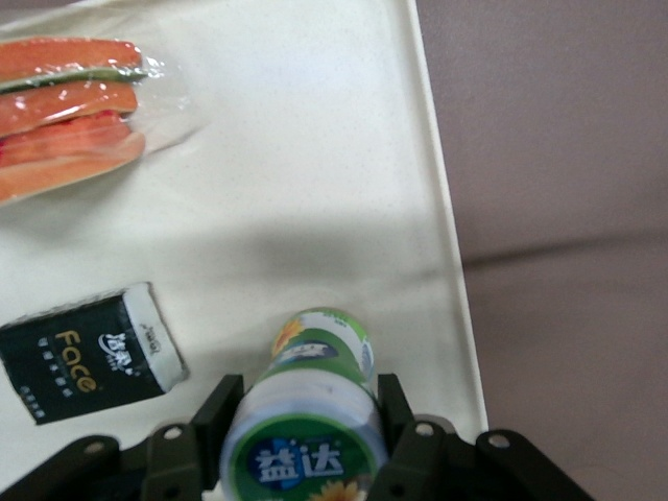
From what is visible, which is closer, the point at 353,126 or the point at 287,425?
the point at 287,425

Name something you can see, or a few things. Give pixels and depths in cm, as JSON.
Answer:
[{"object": "green gum", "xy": [307, 419], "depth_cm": 11.6}]

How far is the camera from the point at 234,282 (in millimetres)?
203

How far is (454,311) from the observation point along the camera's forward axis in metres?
0.20

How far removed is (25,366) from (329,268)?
15.1 centimetres

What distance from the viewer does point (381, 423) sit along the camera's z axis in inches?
4.95

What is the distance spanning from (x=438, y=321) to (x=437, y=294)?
0.01m

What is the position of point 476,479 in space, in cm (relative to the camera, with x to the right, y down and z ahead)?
(3.3, 5.4, 9.4)

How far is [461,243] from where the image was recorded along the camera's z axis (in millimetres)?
195

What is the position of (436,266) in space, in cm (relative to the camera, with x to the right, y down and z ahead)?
(4.7, 0.8, 19.5)

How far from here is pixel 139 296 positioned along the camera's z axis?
19.4cm

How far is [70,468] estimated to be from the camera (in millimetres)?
90

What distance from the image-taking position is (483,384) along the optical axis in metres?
0.21

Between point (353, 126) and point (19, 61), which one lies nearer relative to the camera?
point (19, 61)

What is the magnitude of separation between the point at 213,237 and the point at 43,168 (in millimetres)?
74

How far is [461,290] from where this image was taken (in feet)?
0.64

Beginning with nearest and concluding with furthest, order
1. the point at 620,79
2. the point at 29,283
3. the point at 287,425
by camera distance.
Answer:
the point at 287,425 < the point at 620,79 < the point at 29,283

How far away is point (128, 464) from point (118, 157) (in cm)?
12.8
